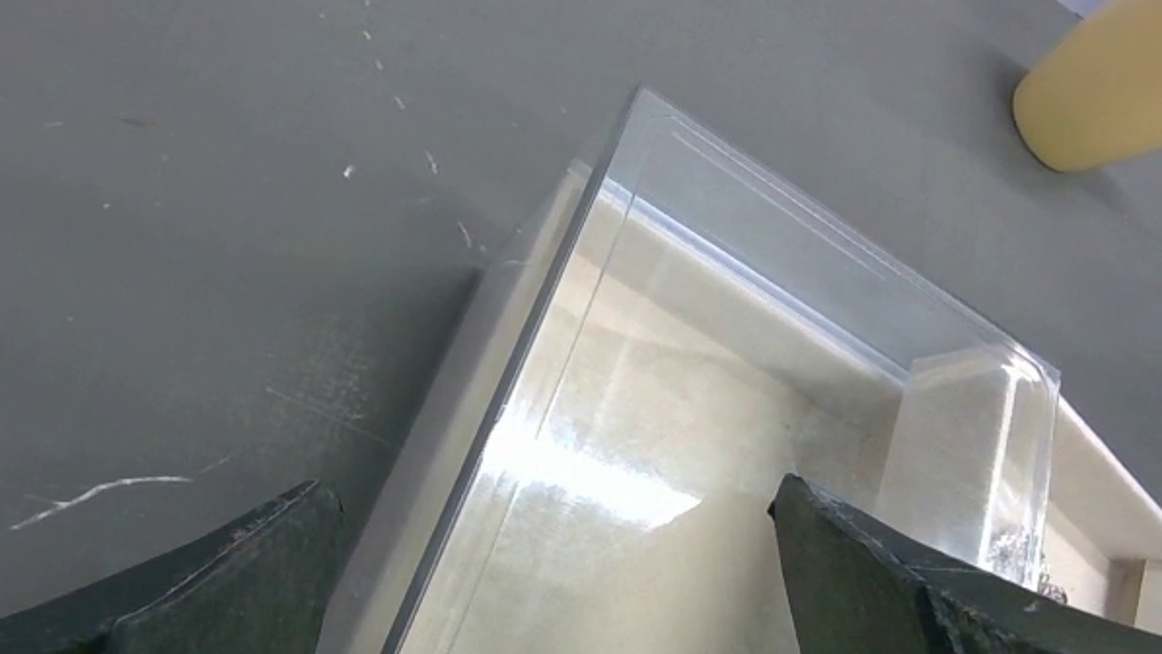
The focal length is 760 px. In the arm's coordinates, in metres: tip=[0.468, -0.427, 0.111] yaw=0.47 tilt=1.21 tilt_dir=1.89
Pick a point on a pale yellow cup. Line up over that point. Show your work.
Pale yellow cup: at (1090, 100)
Spot straight below the gripper: (445, 550)
Gap right in the image ≈ 0.308 m
Gap up in the image ≈ 0.231 m
Image right, in the arm's axes = (cos(yaw), sin(yaw)) = (cos(0.47), sin(0.47)) = (0.892, 0.453)
Image up, in the arm's axes = (-sin(yaw), cos(yaw)) = (-0.453, 0.892)
Move = gap right × image right + gap up × image up = 0.308 × (0.892, 0.453) + 0.231 × (-0.453, 0.892) = (0.170, 0.346) m
New position = tip + move = (0.468, -0.427) + (0.170, 0.346) = (0.638, -0.081) m
Distance to move = √(0.170² + 0.346²) = 0.386 m
Already lined up (within 0.02 m)? 0.386 ≥ 0.02, so no
